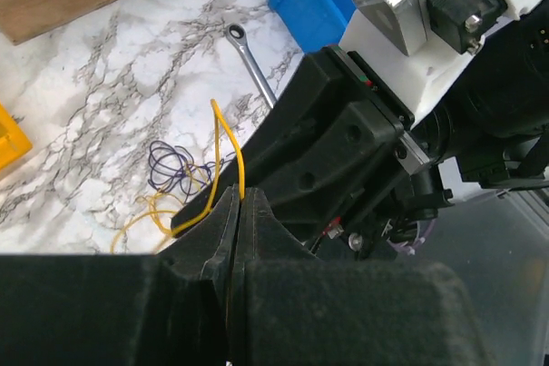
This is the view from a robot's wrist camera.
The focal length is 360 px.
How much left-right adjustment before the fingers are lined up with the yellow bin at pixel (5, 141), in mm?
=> 252 to the left
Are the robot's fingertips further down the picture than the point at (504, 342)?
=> no
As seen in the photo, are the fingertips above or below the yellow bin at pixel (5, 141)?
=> below
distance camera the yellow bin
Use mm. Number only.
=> 355
